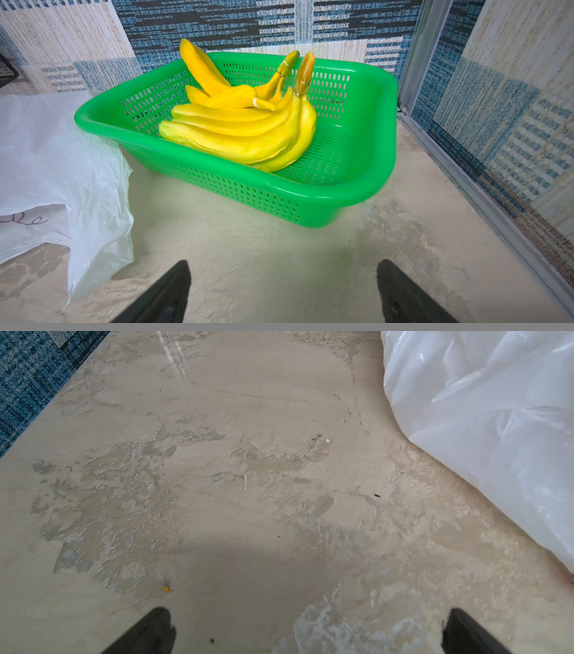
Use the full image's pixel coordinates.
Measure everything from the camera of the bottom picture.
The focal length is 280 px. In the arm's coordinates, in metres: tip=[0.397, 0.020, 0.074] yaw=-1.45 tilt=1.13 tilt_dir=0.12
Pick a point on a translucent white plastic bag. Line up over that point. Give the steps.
Translucent white plastic bag: at (552, 372)
Spot straight below the gripper: (311, 647)
Error right in the picture ≈ 0.125 m
Error up in the picture ≈ 0.105 m
Picture right, in the arm's axes = (cos(yaw), sin(yaw)) = (cos(-1.45), sin(-1.45)) = (0.121, -0.993)
Picture up, in the arm's axes = (-sin(yaw), cos(yaw)) = (0.993, 0.121)
Move = error right × picture right + error up × picture up = 0.125 × (0.121, -0.993) + 0.105 × (0.993, 0.121) = (0.119, -0.111) m
Target = tip + move = (0.397, 0.020) + (0.119, -0.111) = (0.516, -0.091) m
Distance to move = √(0.119² + (-0.111)²) = 0.163 m
Lined up before the move (within 0.02 m)? 0.163 ≥ 0.02, so no
